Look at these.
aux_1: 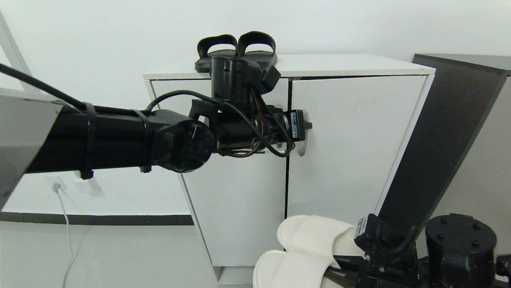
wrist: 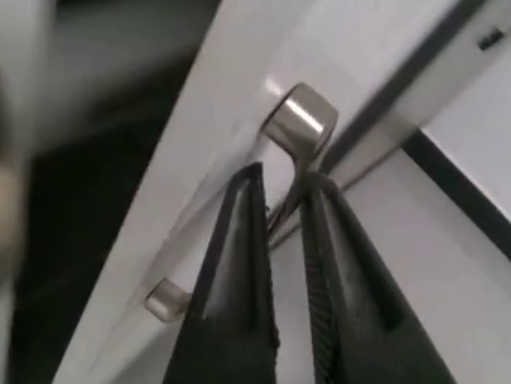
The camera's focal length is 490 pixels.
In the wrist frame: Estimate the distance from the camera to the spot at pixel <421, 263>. roughly 1.106 meters
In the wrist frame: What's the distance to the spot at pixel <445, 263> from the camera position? roughly 1.127 meters
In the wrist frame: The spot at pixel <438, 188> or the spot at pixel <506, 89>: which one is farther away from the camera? the spot at pixel <438, 188>
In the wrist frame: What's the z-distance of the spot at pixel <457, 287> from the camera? roughly 1.104 meters
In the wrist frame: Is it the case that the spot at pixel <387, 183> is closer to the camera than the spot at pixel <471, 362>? no
